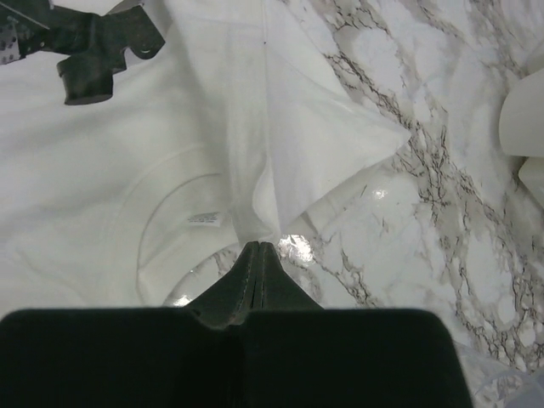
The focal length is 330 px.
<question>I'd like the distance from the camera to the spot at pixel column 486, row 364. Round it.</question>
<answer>It's 35 cm away.</answer>
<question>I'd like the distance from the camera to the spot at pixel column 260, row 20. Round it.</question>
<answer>It's 26 cm away.</answer>
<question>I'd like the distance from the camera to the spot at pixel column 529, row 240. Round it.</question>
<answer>It's 36 cm away.</answer>
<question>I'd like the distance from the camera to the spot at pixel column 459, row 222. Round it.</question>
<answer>It's 34 cm away.</answer>
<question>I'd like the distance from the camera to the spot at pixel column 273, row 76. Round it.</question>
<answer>It's 26 cm away.</answer>
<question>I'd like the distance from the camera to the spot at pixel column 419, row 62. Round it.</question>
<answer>It's 32 cm away.</answer>
